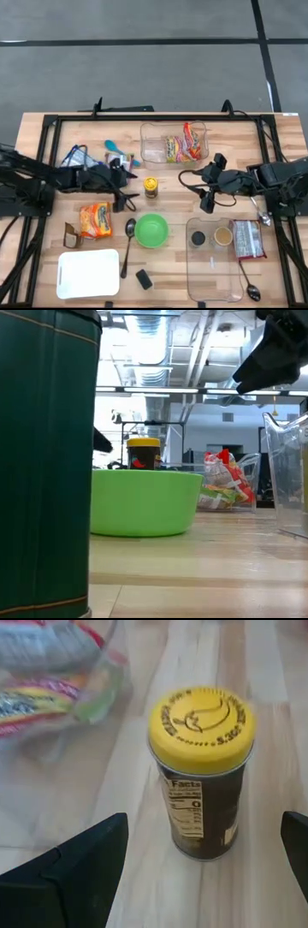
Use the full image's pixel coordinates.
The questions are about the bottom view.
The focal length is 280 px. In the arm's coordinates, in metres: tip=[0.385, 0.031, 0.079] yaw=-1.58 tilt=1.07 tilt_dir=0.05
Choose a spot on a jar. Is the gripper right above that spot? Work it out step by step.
Jar: at (200, 774)
Spot straight below the gripper: (215, 901)
Error right in the picture ≈ -0.003 m
Error up in the picture ≈ 0.020 m
Picture right, in the arm's axes = (cos(yaw), sin(yaw)) = (cos(-1.58), sin(-1.58)) = (-0.009, -1.000)
Picture up, in the arm's axes = (-sin(yaw), cos(yaw)) = (1.000, -0.009)
Move = error right × picture right + error up × picture up = -0.003 × (-0.009, -1.000) + 0.020 × (1.000, -0.009) = (0.020, 0.003) m
Goal = tip + move = (0.385, 0.031) + (0.020, 0.003) = (0.405, 0.034) m
Length of the move = √(0.020² + 0.003²) = 0.02022 m
Lined up (within 0.02 m)? 0.02022 ≥ 0.02, so no
